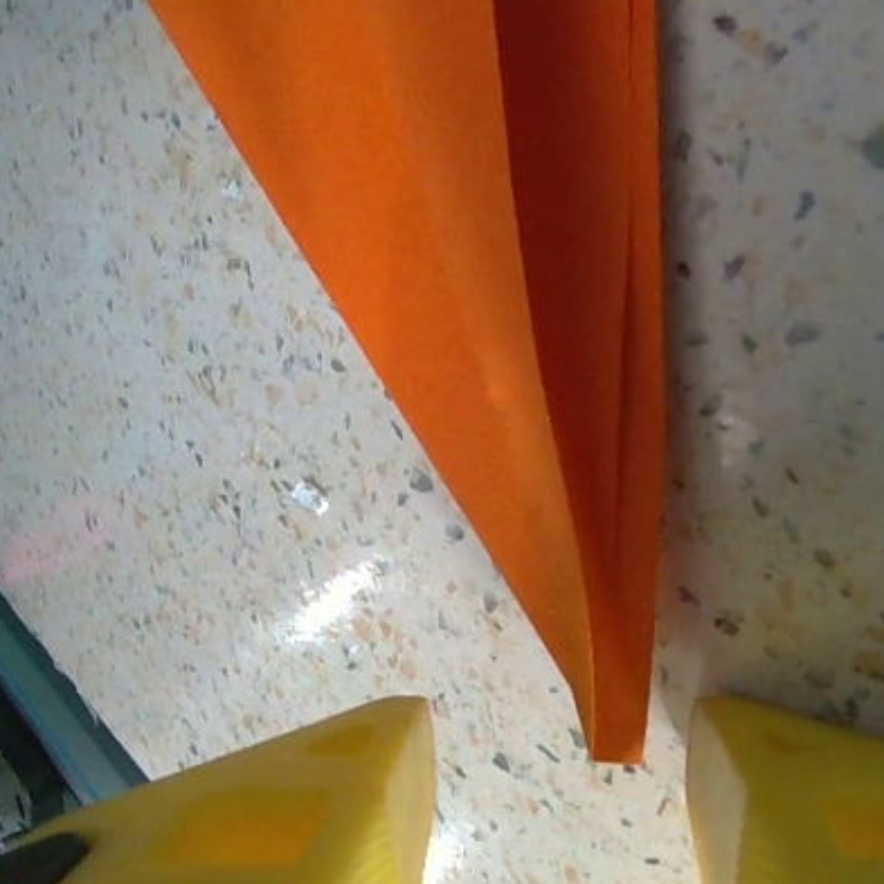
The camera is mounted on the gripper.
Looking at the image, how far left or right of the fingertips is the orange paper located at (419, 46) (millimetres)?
left by 15

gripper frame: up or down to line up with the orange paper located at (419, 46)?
up

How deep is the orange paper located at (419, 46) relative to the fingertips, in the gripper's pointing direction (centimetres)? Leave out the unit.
2.9

